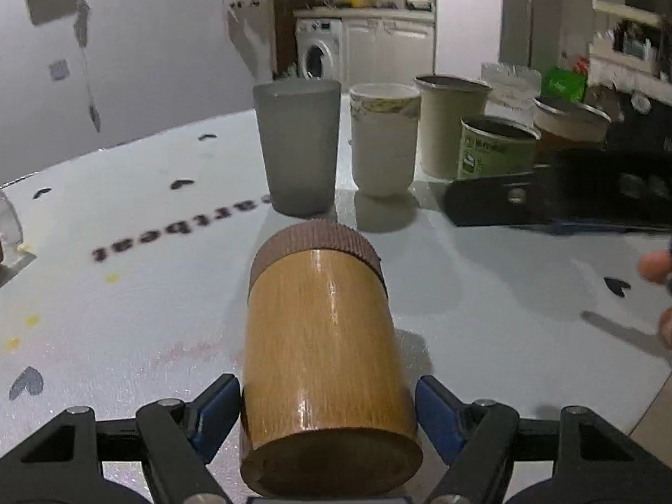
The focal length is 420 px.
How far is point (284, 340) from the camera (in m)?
0.137
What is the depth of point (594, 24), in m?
1.220
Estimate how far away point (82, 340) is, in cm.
24.6
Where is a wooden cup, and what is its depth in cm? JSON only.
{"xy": [327, 404], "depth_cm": 11.6}
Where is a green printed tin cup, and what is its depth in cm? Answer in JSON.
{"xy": [495, 144], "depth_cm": 30.7}
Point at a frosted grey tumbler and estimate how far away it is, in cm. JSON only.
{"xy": [296, 109], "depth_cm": 30.6}
